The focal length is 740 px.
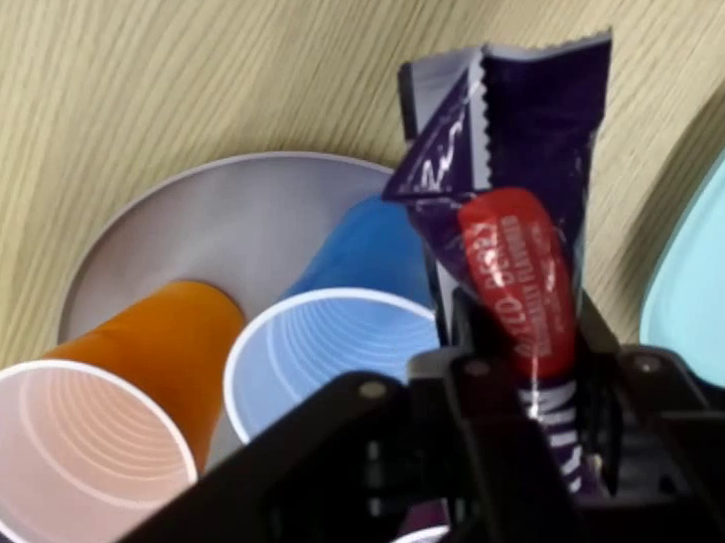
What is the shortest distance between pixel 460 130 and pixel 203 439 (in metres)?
0.192

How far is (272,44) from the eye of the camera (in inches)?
13.03

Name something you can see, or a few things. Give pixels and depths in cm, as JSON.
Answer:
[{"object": "purple-wrapped bar", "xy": [521, 244], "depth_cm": 13.2}]

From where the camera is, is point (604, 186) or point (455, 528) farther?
point (604, 186)

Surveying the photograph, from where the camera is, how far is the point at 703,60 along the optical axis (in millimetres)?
313

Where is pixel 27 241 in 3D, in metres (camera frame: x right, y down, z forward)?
(-0.170, -0.015, 0.381)

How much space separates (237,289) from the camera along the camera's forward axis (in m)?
0.374

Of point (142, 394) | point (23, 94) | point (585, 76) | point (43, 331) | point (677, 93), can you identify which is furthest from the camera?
point (43, 331)

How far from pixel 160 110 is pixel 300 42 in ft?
0.244

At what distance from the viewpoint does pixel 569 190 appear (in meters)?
0.135

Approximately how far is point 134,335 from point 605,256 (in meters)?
0.217

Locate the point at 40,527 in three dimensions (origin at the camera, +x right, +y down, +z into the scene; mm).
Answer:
(-124, 99, 291)

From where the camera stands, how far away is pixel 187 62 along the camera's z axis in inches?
13.34

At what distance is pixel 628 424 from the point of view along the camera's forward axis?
11.8 cm

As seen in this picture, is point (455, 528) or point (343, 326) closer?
point (455, 528)

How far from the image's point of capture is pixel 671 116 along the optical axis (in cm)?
32.3

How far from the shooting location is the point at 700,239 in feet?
1.117

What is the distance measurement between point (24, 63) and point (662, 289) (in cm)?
31.4
